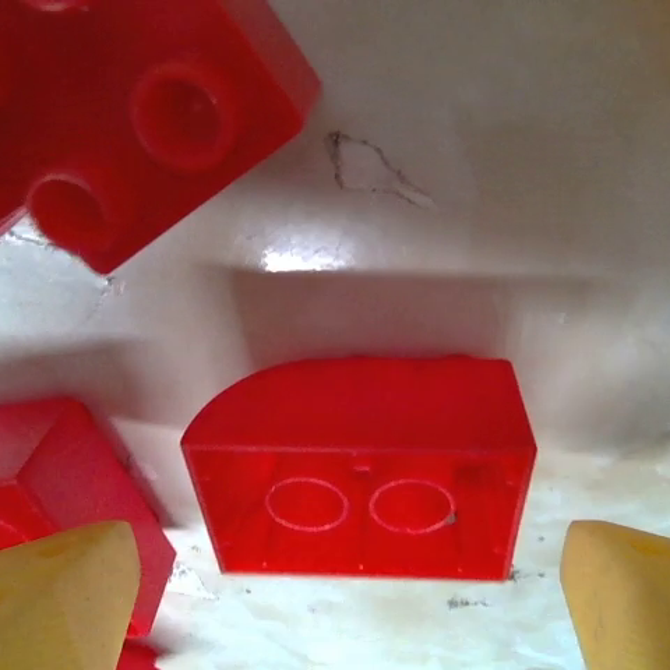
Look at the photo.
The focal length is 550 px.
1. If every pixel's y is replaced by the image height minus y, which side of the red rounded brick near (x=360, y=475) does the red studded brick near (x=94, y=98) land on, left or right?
Left.
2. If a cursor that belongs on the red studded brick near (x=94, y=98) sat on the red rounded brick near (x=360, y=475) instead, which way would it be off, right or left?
Right.
